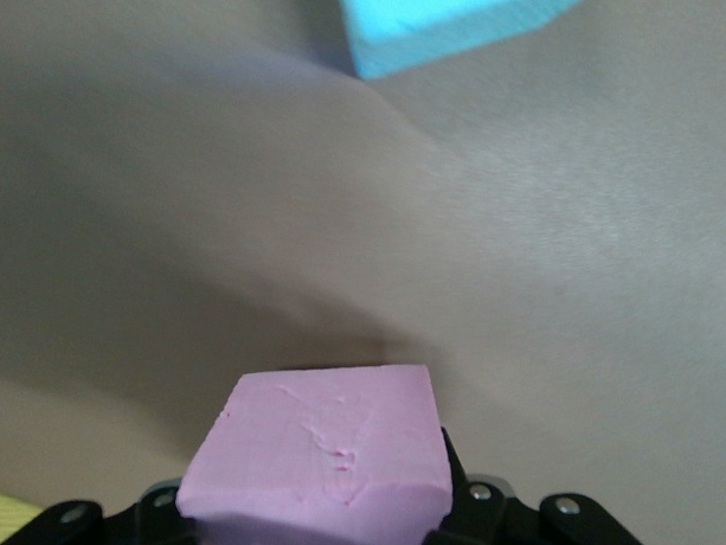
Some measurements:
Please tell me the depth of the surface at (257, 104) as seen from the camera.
Around 0.151 m.
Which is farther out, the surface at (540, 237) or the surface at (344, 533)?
It would be the surface at (540, 237).
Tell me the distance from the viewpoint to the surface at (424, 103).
Roughly 0.151 m.
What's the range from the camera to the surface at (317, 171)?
0.157 m or so.
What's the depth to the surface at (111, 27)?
About 0.143 m.
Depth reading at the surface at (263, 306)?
The surface at (263, 306) sits about 0.170 m away.
